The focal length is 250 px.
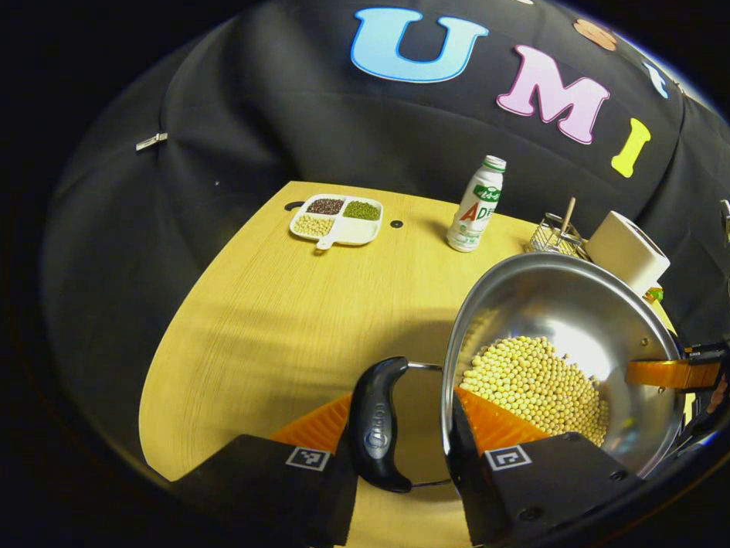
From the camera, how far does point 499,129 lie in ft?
1.587

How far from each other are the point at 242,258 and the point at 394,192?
0.454 meters

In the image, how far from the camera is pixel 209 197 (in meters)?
0.603

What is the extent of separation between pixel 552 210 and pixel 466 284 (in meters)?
0.572

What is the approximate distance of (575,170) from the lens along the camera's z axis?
507 mm

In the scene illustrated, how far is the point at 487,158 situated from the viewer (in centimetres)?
32.0

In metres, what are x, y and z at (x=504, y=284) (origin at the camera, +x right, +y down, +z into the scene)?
(0.111, 0.010, 0.177)

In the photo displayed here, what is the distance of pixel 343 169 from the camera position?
59.6cm

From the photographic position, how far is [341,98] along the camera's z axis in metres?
0.454

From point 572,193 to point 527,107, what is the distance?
1.220ft

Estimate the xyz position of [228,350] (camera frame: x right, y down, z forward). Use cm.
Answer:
(-16.7, 10.0, 25.0)

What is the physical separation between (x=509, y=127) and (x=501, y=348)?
2.144 ft

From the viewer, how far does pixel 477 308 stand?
161mm

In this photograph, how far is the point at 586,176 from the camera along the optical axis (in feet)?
1.670

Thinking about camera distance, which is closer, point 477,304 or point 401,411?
point 477,304

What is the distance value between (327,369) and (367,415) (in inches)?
6.79

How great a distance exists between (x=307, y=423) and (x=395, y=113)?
2.190ft

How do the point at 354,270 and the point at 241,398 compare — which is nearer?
the point at 241,398

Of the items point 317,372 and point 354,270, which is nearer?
point 317,372

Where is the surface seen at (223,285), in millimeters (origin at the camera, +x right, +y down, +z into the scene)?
(-209, 18, 321)

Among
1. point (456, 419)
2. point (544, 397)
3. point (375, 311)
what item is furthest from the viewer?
point (375, 311)

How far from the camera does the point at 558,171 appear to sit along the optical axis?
52.6cm

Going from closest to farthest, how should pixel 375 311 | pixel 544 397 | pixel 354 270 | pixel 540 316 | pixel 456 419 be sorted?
pixel 456 419, pixel 544 397, pixel 540 316, pixel 375 311, pixel 354 270
